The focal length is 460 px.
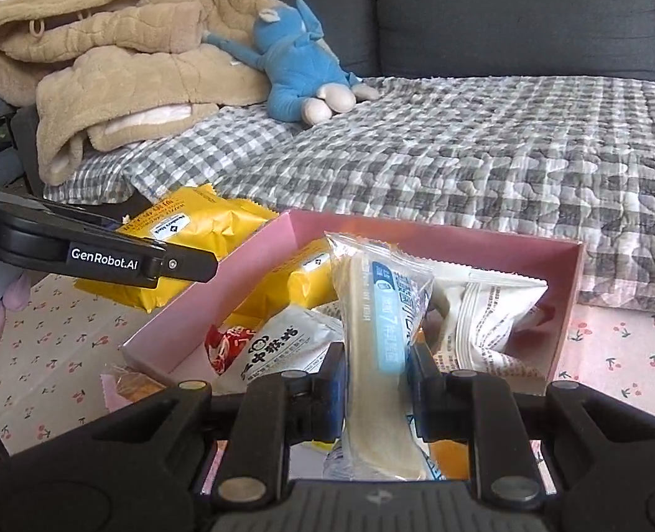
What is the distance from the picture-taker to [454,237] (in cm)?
32.3

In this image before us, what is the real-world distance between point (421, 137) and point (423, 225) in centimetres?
17.8

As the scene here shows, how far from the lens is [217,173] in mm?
615

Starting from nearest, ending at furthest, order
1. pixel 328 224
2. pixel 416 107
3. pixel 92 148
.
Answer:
pixel 328 224 < pixel 416 107 < pixel 92 148

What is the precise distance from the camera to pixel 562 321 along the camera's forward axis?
225 millimetres

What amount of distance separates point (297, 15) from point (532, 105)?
1.653ft

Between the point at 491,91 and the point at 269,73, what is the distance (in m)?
0.397

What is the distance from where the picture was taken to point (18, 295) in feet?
0.622

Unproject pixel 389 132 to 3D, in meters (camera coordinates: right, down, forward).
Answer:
(0.069, -0.154, 0.516)

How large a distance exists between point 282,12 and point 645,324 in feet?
2.660

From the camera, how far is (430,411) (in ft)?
0.316

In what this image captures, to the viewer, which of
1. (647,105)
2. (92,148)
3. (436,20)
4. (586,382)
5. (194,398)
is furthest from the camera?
(92,148)

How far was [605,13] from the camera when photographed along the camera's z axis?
0.579 metres

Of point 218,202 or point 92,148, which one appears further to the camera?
point 92,148

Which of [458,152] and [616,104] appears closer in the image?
[458,152]

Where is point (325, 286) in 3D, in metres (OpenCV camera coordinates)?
(-0.001, 0.013, 0.311)

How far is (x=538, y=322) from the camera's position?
271mm

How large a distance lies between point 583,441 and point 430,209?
324mm

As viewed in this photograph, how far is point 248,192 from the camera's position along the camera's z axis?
1.637ft

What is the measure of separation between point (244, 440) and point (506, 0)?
2.706 ft

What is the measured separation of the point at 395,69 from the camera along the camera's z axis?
0.832 metres

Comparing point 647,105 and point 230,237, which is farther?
point 647,105

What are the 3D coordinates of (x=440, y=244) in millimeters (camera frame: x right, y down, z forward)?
(83, -16, 332)
